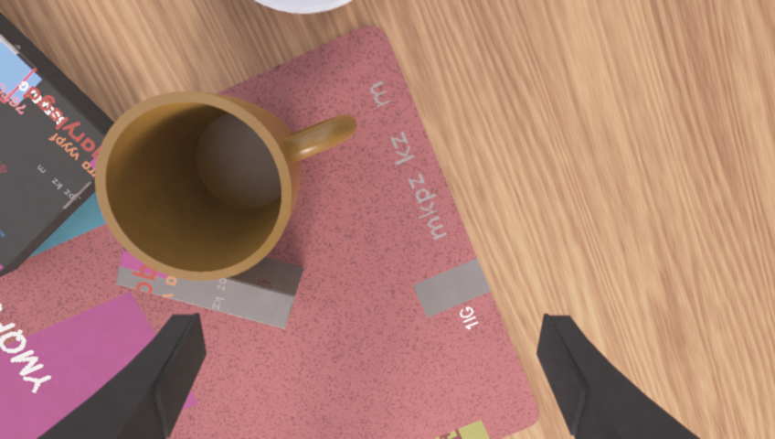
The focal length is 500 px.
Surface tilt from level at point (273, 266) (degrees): 90 degrees
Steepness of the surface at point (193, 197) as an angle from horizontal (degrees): 83 degrees
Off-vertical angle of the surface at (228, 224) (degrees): 6 degrees
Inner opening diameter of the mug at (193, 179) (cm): 6.5 cm
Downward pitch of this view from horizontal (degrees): 75 degrees
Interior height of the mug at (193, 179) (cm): 8.3 cm
